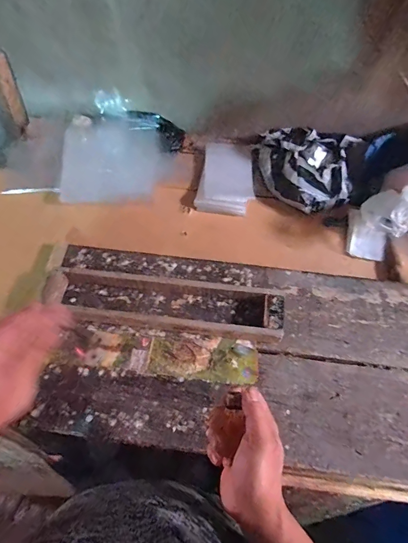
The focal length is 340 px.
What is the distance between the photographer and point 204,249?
28.81 inches

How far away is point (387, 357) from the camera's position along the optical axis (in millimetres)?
584

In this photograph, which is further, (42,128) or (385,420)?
(42,128)

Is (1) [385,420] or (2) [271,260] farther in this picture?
(2) [271,260]

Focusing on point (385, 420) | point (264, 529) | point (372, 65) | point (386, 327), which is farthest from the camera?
point (372, 65)

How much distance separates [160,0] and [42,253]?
1.771 ft

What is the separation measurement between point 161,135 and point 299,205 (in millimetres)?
391

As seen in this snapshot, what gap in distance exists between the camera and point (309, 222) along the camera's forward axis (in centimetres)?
76.2

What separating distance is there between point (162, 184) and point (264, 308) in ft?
1.303

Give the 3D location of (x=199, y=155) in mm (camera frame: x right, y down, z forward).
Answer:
(-11, -293, 868)

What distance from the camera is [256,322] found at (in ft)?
1.982

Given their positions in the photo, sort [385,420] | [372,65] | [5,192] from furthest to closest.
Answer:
[5,192] → [372,65] → [385,420]

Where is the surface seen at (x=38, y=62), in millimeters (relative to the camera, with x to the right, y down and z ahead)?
(-382, -481, 801)

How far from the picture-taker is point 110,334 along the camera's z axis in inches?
23.71

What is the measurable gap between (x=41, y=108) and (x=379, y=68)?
788 millimetres

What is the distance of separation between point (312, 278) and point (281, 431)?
0.960 feet

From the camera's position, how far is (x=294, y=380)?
1.867ft

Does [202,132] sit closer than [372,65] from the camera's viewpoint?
No

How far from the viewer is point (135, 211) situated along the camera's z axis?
0.761 m

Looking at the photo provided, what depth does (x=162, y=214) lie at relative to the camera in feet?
2.506

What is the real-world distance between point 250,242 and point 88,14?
564 millimetres

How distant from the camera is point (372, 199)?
2.390ft

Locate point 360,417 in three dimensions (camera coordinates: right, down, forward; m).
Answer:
(0.256, 0.239, 0.541)
